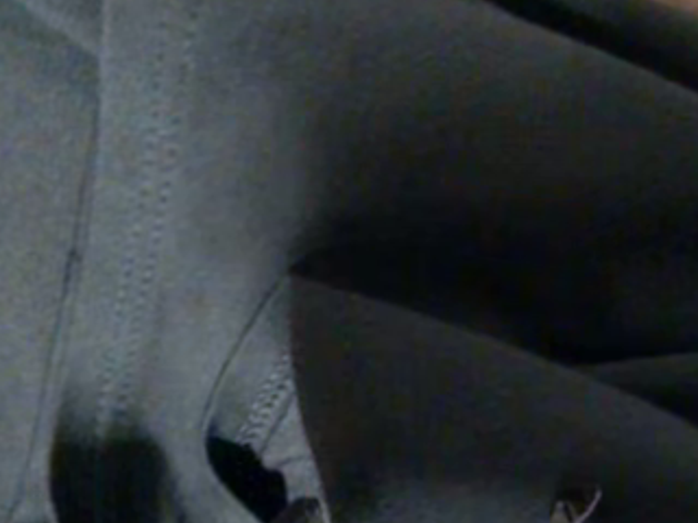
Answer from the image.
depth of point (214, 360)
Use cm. 12.2
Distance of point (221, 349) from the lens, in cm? 12.1
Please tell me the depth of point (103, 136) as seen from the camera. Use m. 0.115
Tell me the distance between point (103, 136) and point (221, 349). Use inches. 1.5
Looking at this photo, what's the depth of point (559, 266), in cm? 12.0
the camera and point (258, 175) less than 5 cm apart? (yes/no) no
